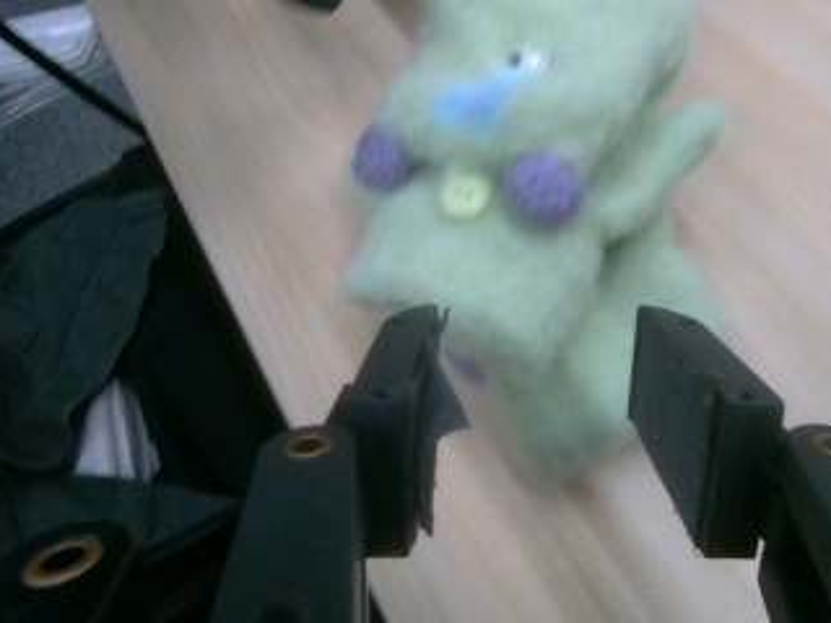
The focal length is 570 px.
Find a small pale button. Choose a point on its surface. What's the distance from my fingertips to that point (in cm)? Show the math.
Where the fingertips would meet: pixel (529, 344), depth ≈ 11.2 cm
Small pale button: pixel (468, 188), depth ≈ 12.7 cm
Forward = object depth - fingertip depth = 12.7 - 11.2 = 1.5 cm
Right of the fingertips ≈ -1.2 cm
Down from the fingertips ≈ -3.4 cm
Total distance = √(forward² + right² + down²) = √(1.5² + (-1.2)² + (-3.4)²) = 3.9 cm
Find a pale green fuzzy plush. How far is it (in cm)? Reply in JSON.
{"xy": [541, 286], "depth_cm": 12.1}
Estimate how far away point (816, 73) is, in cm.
18.3
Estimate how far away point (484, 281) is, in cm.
11.8
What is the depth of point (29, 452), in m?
0.22
